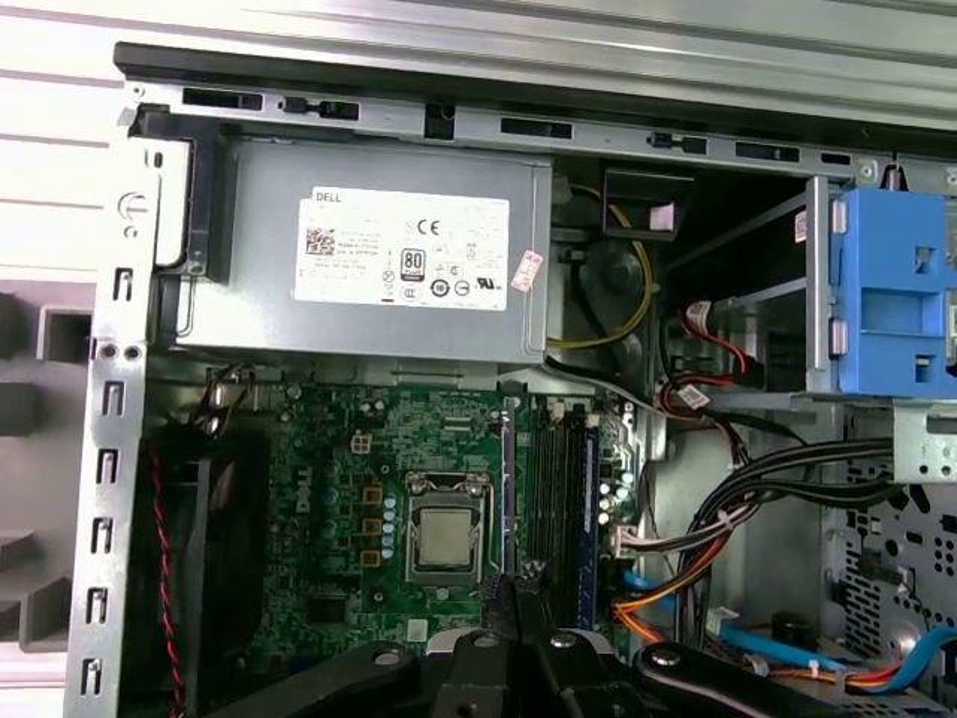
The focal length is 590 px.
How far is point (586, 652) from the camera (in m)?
0.109
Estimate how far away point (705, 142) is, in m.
0.226
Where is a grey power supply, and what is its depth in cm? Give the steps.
Position in the image: (377, 250)
Edges: (231, 241), (547, 258)
Size in pixels = √((547 − 231)² + (258 − 241)²) = 316 px
Real size ≈ 11.6 cm
Depth = focal length × real size ÷ size in pixels = 590 × 11.6 ÷ 316 = 21.7 cm
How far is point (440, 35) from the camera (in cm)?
20.7
